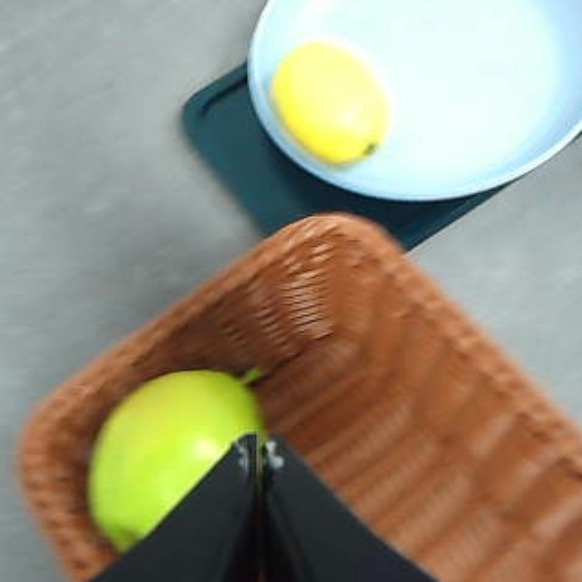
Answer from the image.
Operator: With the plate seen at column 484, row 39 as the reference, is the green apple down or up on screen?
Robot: Down
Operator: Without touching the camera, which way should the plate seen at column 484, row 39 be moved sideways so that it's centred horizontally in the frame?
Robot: Left
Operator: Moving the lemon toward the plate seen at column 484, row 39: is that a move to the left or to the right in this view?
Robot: Right
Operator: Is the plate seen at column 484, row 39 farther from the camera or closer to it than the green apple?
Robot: Farther
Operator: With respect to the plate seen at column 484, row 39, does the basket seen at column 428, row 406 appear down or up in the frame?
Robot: Down
